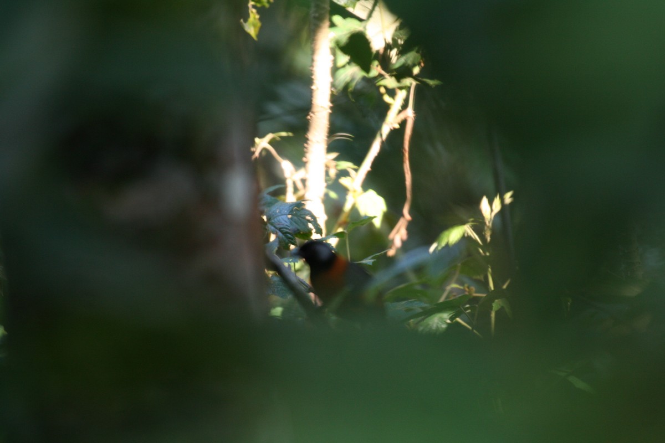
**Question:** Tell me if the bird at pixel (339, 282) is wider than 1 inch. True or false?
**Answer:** true

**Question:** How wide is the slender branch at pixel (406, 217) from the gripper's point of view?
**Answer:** about 0.3 inches

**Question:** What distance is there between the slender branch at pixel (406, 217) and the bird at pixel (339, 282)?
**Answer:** about 4.5 inches

